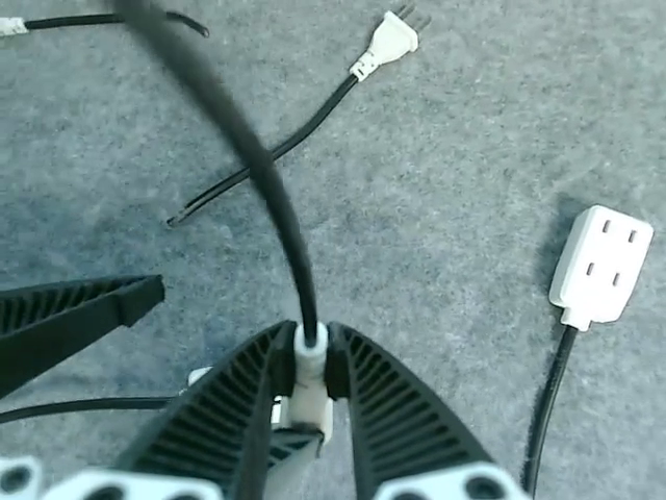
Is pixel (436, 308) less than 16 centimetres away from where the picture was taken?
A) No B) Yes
A)
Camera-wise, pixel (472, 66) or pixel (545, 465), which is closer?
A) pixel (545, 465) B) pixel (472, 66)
A)
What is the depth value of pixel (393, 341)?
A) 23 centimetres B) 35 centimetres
A)
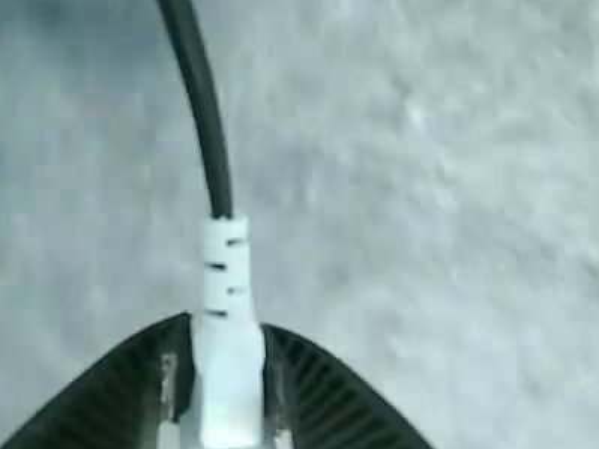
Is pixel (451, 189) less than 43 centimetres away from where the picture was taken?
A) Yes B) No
A)
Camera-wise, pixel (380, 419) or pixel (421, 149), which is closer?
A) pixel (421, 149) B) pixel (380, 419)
B)
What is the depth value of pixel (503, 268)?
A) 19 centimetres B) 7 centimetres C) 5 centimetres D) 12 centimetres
A)
